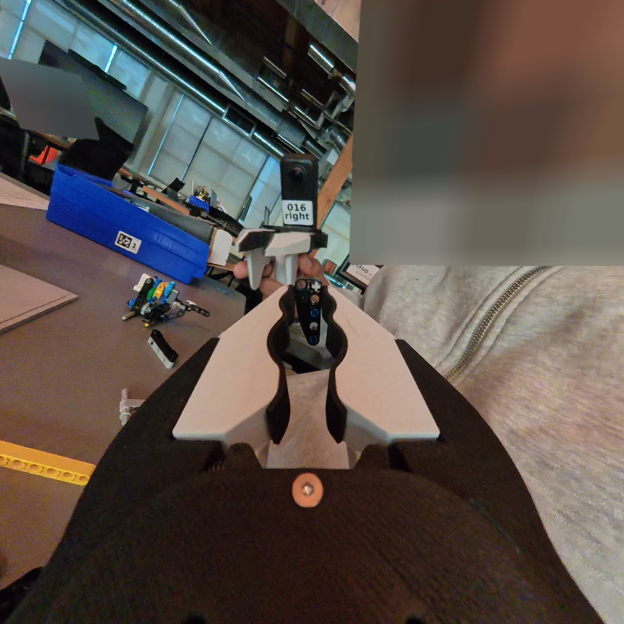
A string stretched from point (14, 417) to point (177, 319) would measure 24.4 centimeters.
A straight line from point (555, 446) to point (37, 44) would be 816.2 centimeters long.
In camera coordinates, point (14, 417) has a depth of 16.2 centimeters.
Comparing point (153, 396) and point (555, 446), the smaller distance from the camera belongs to point (153, 396).
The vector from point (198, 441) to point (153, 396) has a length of 2.1 centimeters.
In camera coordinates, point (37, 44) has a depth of 458.1 centimeters.
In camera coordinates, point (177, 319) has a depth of 40.0 centimeters.
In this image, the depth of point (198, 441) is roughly 6.2 centimeters.
